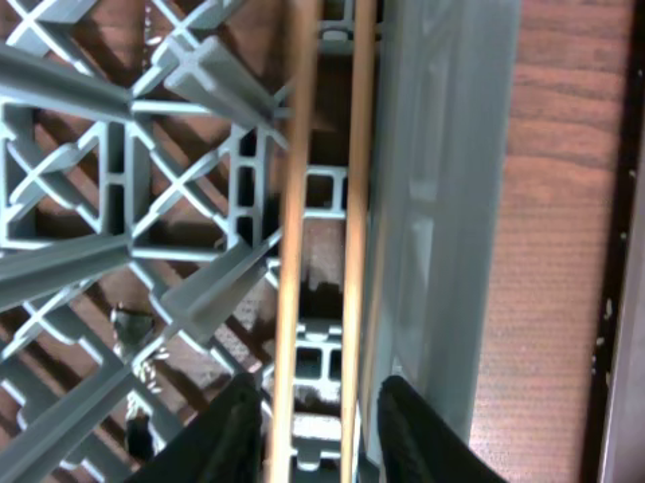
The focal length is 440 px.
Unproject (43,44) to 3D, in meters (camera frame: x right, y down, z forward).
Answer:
(-0.101, -0.071, 0.156)

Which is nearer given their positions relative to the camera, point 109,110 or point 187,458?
point 187,458

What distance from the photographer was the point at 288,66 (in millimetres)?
167

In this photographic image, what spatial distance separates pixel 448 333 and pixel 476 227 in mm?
21

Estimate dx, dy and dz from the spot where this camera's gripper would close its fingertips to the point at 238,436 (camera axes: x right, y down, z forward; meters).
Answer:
(-0.013, -0.001, -0.022)

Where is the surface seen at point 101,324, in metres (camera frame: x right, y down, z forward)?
(-0.094, 0.035, 0.184)

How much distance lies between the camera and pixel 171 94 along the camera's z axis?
161 mm

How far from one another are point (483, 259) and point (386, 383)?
0.103ft

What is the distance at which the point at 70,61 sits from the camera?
6.08 inches

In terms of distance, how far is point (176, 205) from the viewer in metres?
0.171

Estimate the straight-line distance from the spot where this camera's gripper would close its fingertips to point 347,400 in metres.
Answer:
0.075

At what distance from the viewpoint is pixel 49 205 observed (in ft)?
0.572

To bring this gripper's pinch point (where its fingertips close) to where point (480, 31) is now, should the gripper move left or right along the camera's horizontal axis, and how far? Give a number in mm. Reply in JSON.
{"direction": "right", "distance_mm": 30}

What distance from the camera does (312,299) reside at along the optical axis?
0.178 metres

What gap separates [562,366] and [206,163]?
0.554 feet

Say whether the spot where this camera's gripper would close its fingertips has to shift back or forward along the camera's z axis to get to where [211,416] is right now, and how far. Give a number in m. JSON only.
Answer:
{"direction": "back", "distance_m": 0.024}

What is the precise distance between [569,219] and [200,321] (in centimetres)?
15.0

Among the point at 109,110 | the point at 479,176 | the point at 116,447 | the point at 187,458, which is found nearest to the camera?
the point at 187,458

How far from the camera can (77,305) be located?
184 mm

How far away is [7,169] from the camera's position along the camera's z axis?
0.538ft

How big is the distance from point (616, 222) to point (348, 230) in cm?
11.1

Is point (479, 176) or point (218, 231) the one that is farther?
point (218, 231)

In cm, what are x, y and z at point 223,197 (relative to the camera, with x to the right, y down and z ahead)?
(-3.8, -1.7, 16.8)

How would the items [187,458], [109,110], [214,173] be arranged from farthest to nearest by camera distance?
[214,173] > [109,110] > [187,458]

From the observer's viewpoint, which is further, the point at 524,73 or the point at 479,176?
the point at 524,73

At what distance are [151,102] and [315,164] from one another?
0.210ft

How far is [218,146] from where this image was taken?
16.8cm
